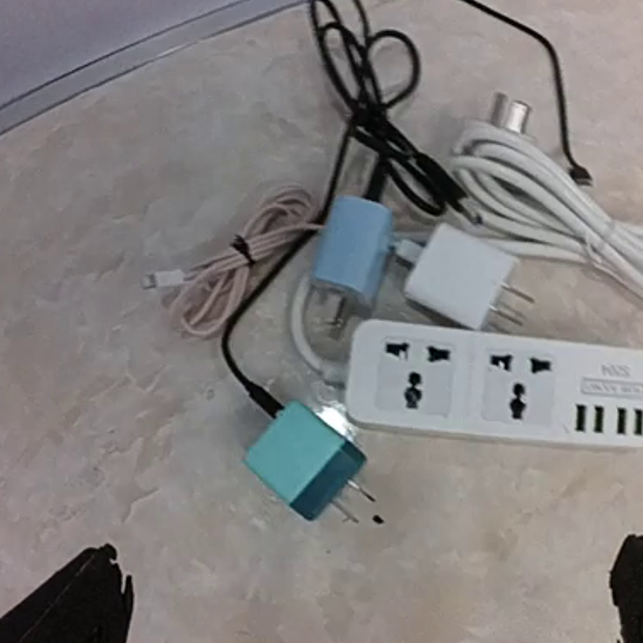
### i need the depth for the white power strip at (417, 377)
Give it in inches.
10.8

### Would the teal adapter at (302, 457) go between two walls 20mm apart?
nope

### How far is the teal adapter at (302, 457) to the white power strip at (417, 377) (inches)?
2.5

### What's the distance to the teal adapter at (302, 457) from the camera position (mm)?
266

